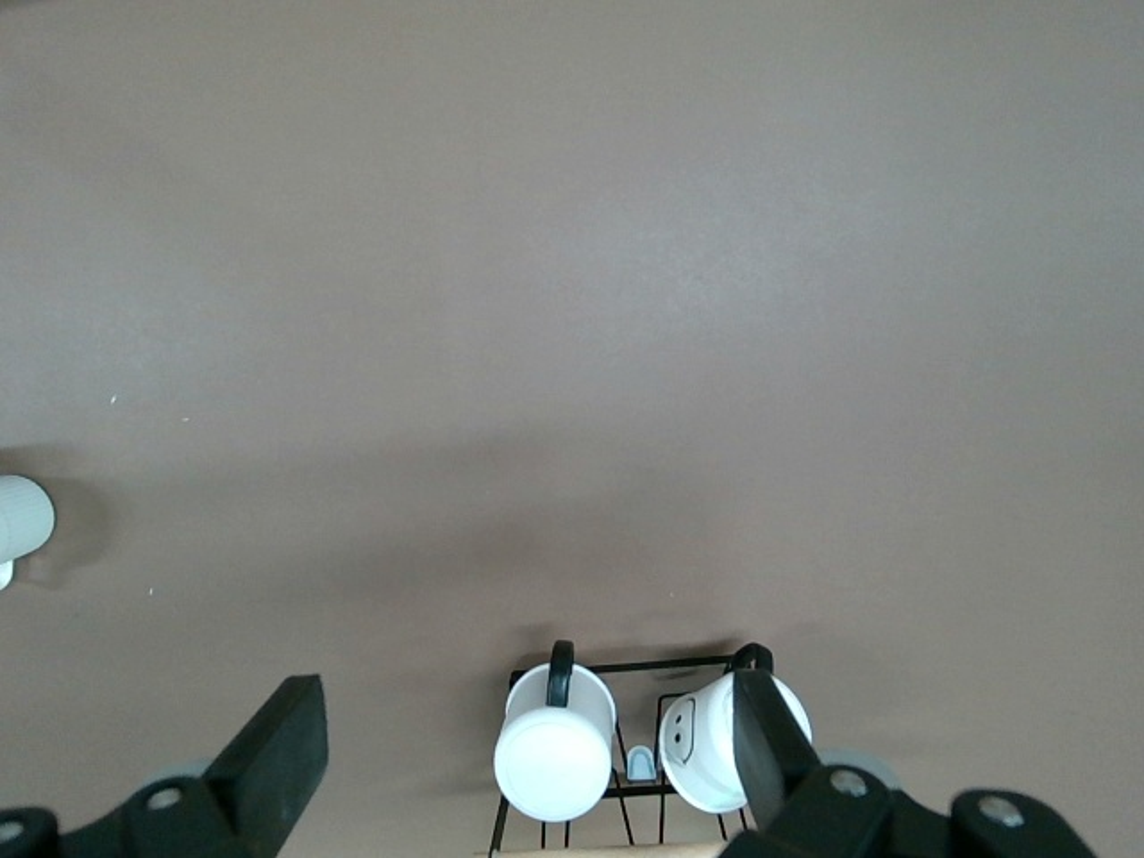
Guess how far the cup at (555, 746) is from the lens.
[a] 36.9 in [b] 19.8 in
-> b
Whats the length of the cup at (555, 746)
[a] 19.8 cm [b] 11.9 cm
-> b
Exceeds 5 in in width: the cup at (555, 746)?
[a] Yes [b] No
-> b
